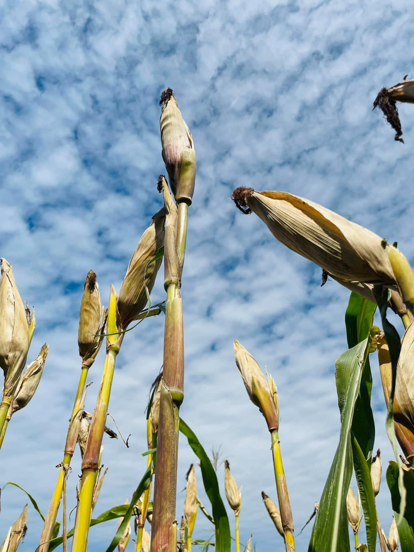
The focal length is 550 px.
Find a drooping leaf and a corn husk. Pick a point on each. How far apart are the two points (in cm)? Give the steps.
Drooping leaf: at (394, 359), depth: about 65.7 cm
Corn husk: at (321, 236), depth: about 75.5 cm
Difference across the image: about 16.7 cm
Depth difference = 75.5 - 65.7 = 9.8 cm
Distance = sqrt(difference across the image^2 + depth difference^2) = sqrt(16.7^2 + 9.8^2) = 19.4 cm
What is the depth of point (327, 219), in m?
0.75
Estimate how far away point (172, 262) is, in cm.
85.4
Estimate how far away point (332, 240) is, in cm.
74.5
